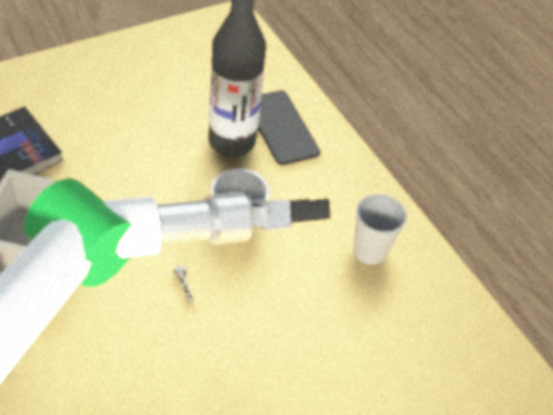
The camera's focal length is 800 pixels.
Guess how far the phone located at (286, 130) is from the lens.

about 4 feet

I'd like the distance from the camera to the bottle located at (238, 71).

about 4 feet

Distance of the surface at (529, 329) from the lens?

about 7 feet

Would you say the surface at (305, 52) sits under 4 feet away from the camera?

nope

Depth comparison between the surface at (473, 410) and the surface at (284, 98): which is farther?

the surface at (284, 98)

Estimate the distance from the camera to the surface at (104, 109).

about 4 feet

